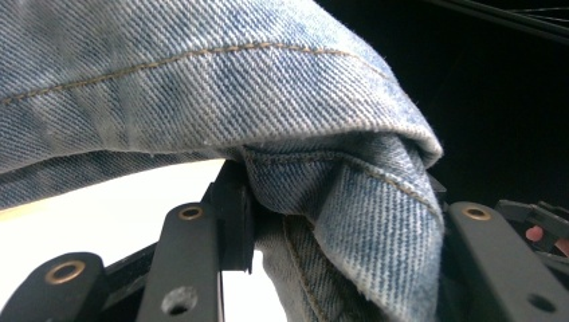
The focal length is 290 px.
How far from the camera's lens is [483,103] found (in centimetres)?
90.7

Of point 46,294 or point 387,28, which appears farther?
point 387,28

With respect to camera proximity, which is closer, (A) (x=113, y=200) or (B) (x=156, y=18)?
(B) (x=156, y=18)

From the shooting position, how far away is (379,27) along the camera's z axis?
3.795 ft

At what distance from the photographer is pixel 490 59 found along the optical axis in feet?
2.929

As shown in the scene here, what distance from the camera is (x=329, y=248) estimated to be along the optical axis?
0.224ft

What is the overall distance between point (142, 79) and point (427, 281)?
76 mm

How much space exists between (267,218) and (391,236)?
3.8cm

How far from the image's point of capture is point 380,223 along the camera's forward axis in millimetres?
62

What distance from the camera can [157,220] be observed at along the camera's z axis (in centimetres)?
35.8

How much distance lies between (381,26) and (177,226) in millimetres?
1284

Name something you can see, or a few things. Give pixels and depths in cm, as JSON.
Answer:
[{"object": "denim cloth", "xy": [322, 175], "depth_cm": 7.2}]

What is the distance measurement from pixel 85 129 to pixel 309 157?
57mm

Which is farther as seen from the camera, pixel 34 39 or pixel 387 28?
pixel 387 28

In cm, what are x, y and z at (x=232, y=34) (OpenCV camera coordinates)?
(-1.1, -2.7, 6.1)

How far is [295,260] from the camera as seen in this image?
0.078m

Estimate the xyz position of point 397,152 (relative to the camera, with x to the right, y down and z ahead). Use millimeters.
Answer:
(25, -2, 64)

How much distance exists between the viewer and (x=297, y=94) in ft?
0.202
